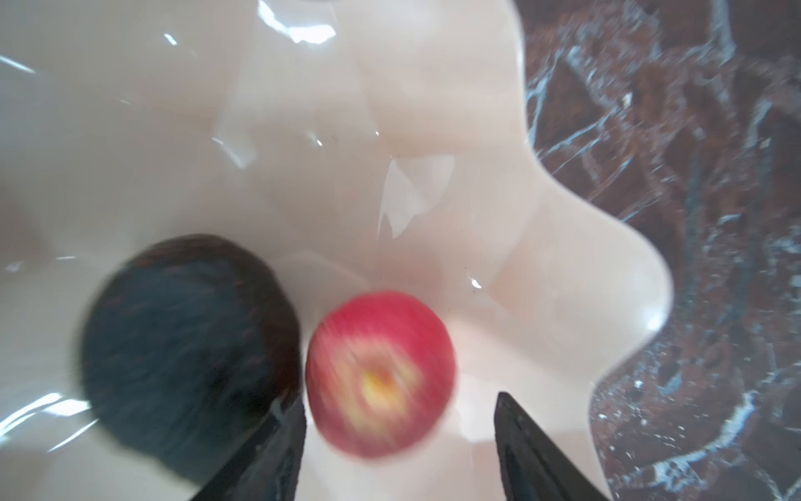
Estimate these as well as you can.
forward distance from the gripper tips along the approach axis to the fruit bowl located at (564, 260) ... 2.6 cm.
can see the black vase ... No.
